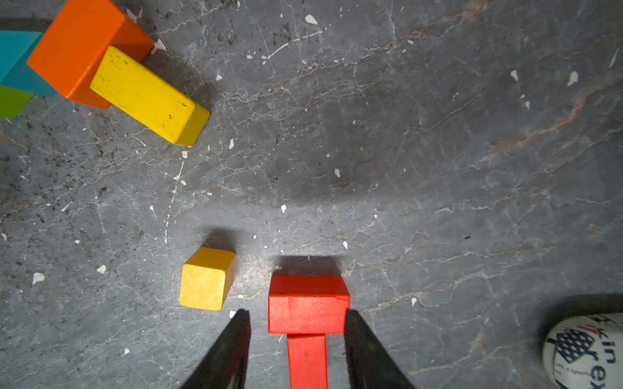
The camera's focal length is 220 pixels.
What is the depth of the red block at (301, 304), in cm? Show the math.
Actual size ≈ 5.9 cm
Opposite edges: (268, 304), (349, 305)
Apparent size = √((349 - 268)² + (305 - 304)²) = 81 px
Depth = focal length × actual size / apparent size = 220 × 5.9 / 81 = 16.0 cm
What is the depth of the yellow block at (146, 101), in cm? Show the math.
Actual size ≈ 2.8 cm
Opposite edges: (135, 119), (162, 79)
Apparent size = √((162 - 135)² + (119 - 79)²) = 48 px
Depth = focal length × actual size / apparent size = 220 × 2.8 / 48 = 12.8 cm
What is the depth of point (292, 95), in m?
0.164
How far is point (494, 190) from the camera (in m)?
0.181
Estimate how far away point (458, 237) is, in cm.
18.6
